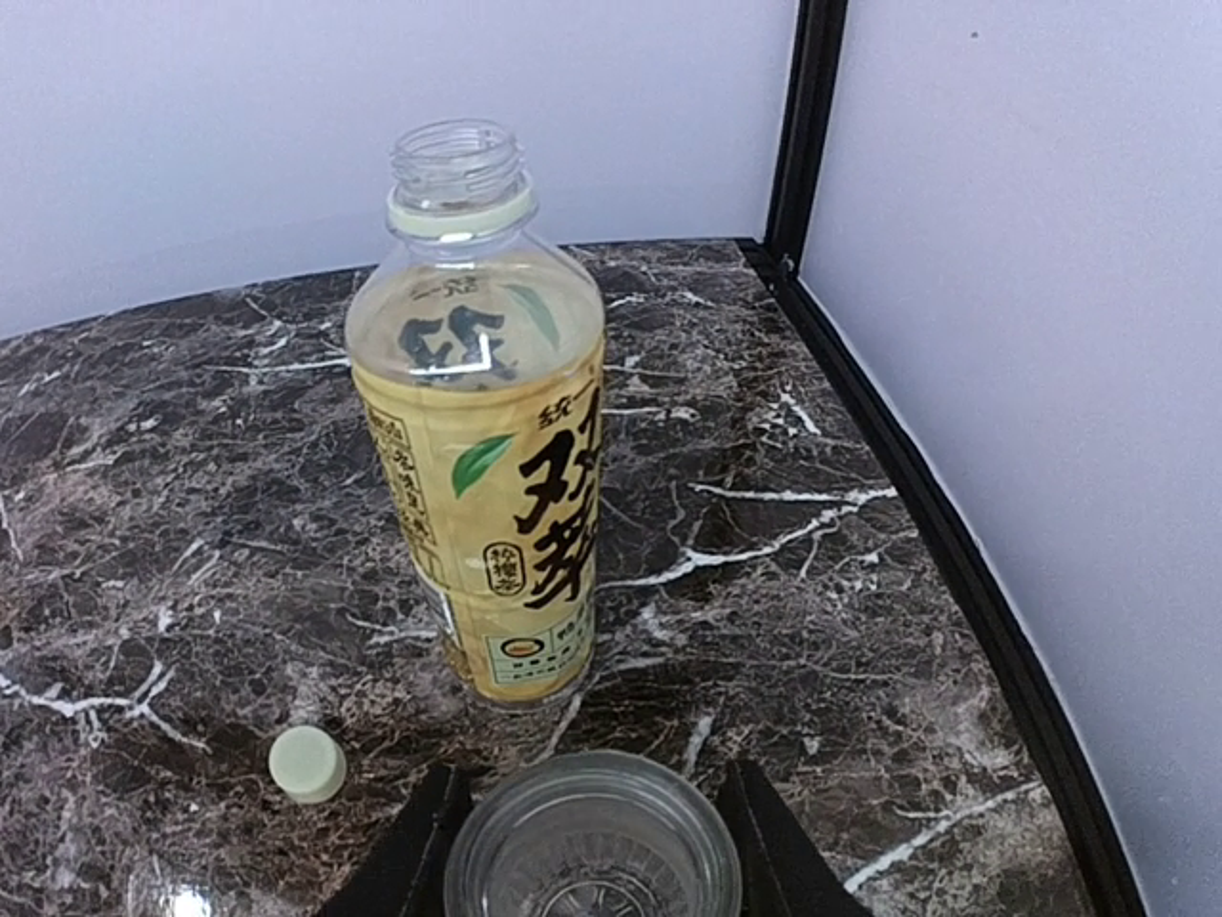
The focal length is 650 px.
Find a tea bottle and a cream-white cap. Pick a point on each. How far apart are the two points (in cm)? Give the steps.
Tea bottle: at (487, 476), depth ≈ 14.7 cm
Cream-white cap: at (306, 759), depth ≈ 22.0 cm
Offset in the image plane ≈ 14.3 cm
Depth offset = 22.0 − 14.7 = 7.3 cm
Total distance = √(offset in the image plane² + depth offset²) = √(14.3² + 7.3²) = 16.1 cm
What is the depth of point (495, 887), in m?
0.080
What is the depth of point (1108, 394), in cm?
25.3
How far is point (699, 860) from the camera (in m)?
0.081
